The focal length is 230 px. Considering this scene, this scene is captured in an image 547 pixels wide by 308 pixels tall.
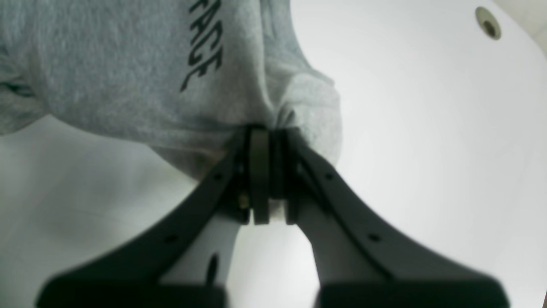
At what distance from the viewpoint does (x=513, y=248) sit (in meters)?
0.33

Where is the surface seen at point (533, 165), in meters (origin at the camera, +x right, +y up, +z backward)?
(0.420, -0.018, -0.372)

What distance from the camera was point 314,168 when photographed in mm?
89

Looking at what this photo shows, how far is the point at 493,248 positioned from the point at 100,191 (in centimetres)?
47.1

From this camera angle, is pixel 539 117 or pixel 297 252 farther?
pixel 539 117

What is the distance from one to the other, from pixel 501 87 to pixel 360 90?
28.6 cm

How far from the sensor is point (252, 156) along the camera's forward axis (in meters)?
0.10

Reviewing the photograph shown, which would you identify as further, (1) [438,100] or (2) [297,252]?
(1) [438,100]

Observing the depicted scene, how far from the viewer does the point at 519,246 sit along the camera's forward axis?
329mm

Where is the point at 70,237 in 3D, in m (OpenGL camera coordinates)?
(-0.165, -0.067, -0.188)

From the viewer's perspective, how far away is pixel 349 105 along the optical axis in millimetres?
291

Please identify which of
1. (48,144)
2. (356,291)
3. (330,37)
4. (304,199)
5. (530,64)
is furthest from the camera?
(530,64)

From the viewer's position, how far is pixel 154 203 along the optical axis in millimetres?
210

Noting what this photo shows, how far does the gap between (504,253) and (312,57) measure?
14.73 inches

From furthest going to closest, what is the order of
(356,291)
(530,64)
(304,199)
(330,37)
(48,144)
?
(530,64) → (330,37) → (48,144) → (304,199) → (356,291)

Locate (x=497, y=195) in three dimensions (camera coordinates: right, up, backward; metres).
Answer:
(0.324, -0.060, -0.335)

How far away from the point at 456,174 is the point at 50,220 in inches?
17.79

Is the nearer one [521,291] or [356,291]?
[356,291]

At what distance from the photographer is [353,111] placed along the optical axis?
29.1 cm

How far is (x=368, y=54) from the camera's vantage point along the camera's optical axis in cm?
31.8

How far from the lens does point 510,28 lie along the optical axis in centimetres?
43.4

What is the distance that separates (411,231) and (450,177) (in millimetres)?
102

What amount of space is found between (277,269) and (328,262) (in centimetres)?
17.4
